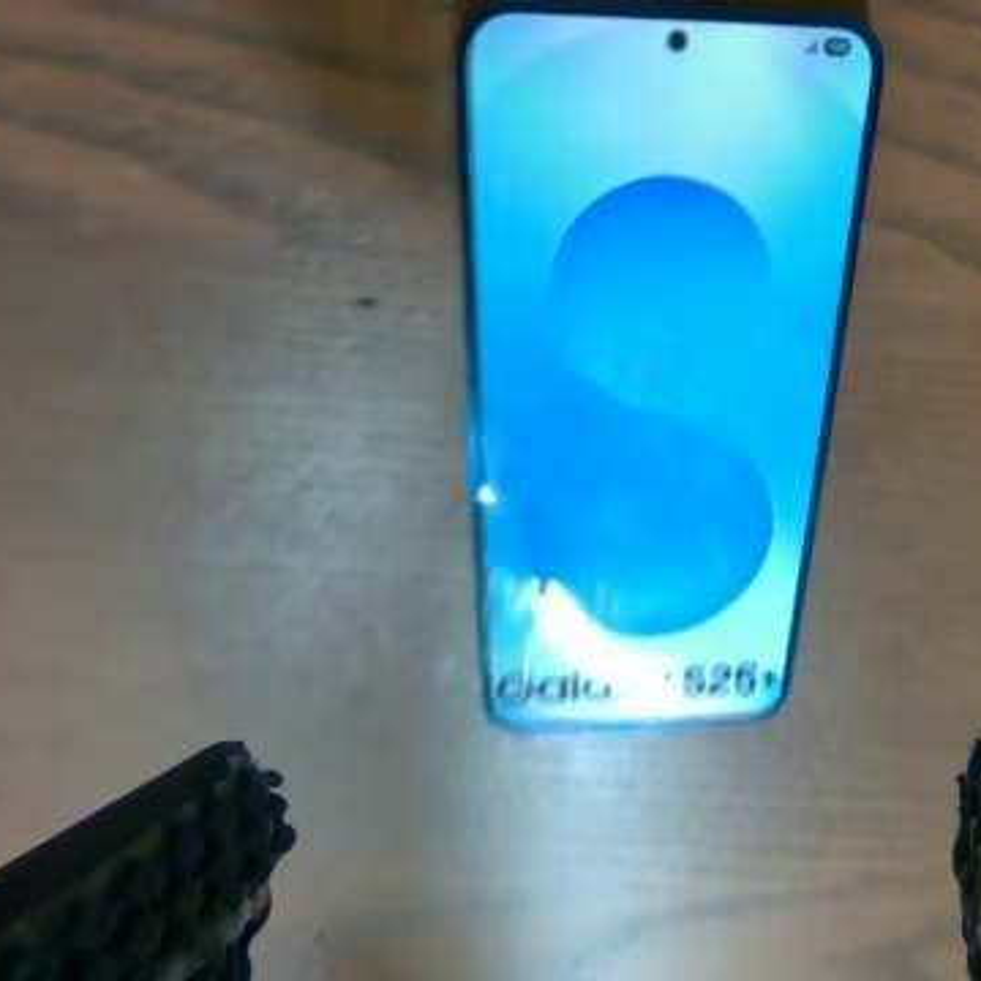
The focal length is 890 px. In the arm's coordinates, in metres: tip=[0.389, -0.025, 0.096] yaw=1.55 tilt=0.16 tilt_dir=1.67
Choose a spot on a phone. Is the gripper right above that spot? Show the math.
Phone: at (663, 123)
Where the gripper would land: (547, 459)
Gap right in the image ≈ 0.022 m
Gap up in the image ≈ 0.063 m
Image right, in the arm's axes = (cos(yaw), sin(yaw)) = (cos(1.55), sin(1.55)) = (0.021, 1.000)
Image up, in the arm's axes = (-sin(yaw), cos(yaw)) = (-1.000, 0.021)
Move = gap right × image right + gap up × image up = 0.022 × (0.021, 1.000) + 0.063 × (-1.000, 0.021) = (-0.063, 0.023) m
New position = tip + move = (0.389, -0.025) + (-0.063, 0.023) = (0.326, -0.002) m
Distance to move = √((-0.063)² + 0.023²) = 0.067 m
Lined up (within 0.02 m)? 0.067 ≥ 0.02, so no
